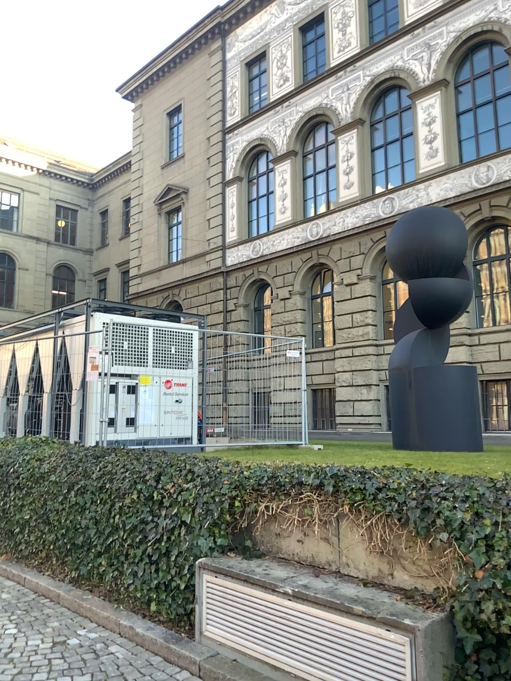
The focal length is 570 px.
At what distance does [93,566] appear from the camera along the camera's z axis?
16.2ft

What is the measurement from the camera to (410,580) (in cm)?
305

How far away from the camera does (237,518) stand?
13.0 ft

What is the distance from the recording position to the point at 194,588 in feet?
12.7

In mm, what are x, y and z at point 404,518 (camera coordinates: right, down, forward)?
(818, 1012, 3080)

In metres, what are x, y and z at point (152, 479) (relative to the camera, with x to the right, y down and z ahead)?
(-0.87, 1.23, 4.77)

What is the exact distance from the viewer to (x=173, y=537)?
13.7ft

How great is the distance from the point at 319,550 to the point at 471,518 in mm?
1128

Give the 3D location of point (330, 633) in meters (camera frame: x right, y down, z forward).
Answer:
(0.40, 1.58, 2.97)

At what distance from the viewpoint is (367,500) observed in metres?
3.29

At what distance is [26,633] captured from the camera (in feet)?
13.2

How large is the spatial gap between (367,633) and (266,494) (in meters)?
1.22

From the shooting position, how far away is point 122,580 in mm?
4559

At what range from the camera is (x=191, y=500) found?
168 inches
